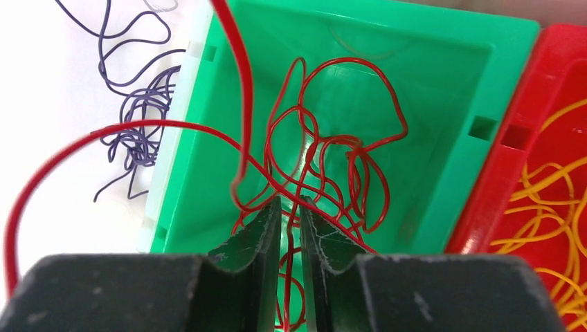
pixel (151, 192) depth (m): 0.151
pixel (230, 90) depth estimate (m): 0.147
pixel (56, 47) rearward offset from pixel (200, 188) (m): 0.140
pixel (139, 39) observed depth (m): 0.249
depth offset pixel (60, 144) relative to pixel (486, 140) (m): 0.198
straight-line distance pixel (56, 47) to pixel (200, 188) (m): 0.267
